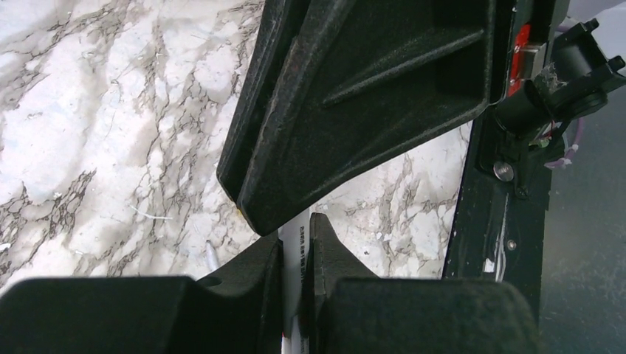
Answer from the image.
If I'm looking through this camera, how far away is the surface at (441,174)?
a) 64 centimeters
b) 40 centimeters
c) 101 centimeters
b) 40 centimeters
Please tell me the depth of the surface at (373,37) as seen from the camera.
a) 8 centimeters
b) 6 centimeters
a) 8 centimeters
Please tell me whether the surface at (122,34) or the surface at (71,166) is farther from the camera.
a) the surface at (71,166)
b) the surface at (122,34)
b) the surface at (122,34)
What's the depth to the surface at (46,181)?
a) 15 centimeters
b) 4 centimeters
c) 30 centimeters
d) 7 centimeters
c) 30 centimeters
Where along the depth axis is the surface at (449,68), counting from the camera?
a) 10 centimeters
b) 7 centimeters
a) 10 centimeters
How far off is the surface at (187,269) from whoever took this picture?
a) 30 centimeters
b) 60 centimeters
a) 30 centimeters
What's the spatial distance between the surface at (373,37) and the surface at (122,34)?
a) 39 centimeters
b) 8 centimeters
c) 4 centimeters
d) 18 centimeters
a) 39 centimeters
